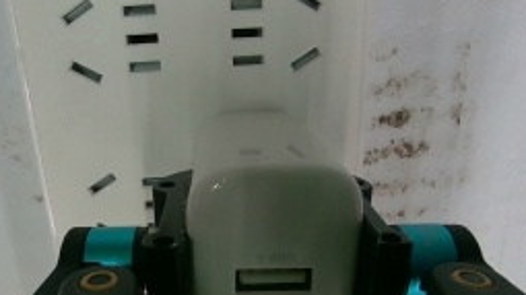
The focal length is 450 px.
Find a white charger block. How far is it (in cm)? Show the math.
Position in the image: (277, 203)
Edge pixels: (194, 259), (353, 259)
Span in pixels = 353 − 194 = 159 px
True span ≈ 3.0 cm
Depth = focal length × true span ÷ span in pixels = 450 × 3.0 ÷ 159 = 8.5 cm
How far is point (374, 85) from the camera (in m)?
0.141
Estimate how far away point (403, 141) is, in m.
0.148
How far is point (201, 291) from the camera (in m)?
0.087
